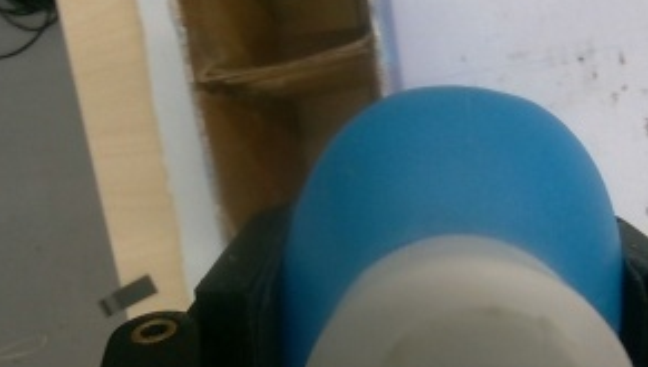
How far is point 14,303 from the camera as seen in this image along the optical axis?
1.222m

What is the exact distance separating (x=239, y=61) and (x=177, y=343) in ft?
0.847

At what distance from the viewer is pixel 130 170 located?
472mm

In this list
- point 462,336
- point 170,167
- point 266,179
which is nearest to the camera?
point 462,336

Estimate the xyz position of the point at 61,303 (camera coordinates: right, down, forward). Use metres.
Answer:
(-0.613, 0.285, 1.194)

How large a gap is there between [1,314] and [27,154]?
0.398m

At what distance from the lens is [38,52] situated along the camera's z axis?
45.60 inches

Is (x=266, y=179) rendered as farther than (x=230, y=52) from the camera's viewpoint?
Yes

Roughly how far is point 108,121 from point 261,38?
0.190 meters

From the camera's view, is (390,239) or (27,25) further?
(27,25)

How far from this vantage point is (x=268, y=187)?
1.088ft

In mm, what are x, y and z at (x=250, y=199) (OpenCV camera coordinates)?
(-44, 10, 303)

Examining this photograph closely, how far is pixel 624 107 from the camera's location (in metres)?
0.363

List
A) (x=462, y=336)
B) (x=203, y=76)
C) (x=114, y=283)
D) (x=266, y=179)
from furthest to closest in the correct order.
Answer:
(x=114, y=283) → (x=266, y=179) → (x=203, y=76) → (x=462, y=336)

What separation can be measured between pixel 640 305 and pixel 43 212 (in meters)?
1.311

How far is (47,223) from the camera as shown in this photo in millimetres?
1183

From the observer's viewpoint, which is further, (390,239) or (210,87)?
(210,87)

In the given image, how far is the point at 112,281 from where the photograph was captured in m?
1.159

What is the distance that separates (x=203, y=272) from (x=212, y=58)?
9.47 inches

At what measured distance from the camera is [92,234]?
1160 millimetres

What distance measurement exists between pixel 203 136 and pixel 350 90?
16.2cm

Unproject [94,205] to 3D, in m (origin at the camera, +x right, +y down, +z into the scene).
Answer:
(-0.514, 0.052, 1.151)

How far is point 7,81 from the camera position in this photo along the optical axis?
118.3cm
